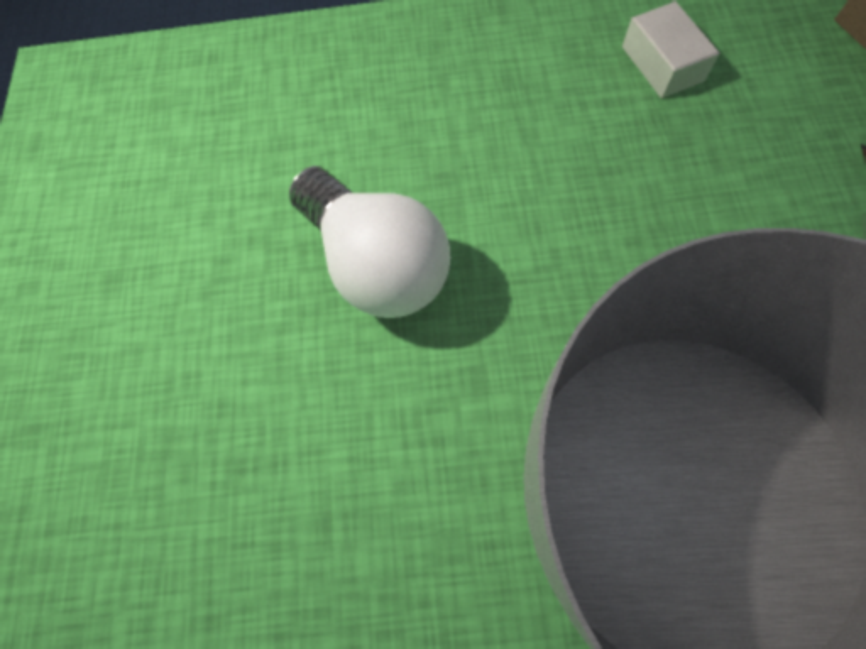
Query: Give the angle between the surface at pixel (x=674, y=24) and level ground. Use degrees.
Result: 0
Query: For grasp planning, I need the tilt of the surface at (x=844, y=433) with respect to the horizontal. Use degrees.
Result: 81
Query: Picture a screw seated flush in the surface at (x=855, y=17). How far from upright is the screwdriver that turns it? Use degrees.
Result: 90
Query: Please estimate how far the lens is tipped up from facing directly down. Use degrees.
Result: 20
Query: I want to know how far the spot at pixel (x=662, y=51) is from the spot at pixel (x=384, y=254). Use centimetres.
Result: 20.6
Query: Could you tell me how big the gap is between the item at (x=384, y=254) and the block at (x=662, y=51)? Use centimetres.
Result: 16.2
